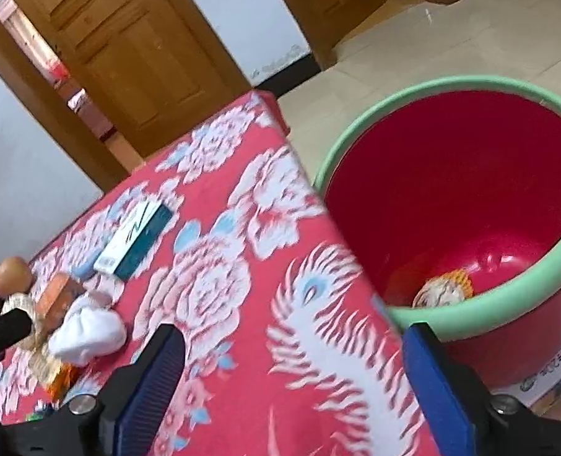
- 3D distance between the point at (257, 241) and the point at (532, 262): 34 cm
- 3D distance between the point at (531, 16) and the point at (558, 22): 16 cm
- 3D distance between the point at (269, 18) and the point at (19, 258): 161 cm
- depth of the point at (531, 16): 129 cm
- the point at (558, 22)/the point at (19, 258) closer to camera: The point at (19, 258)
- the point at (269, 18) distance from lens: 164 cm
